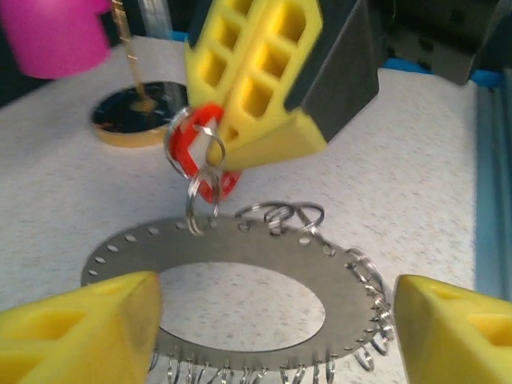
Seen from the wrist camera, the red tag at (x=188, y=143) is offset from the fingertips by 1.0 inches left.
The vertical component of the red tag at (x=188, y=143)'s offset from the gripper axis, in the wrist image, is 1.1 inches up.
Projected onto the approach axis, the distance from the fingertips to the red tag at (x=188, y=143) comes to 1.1 inches.
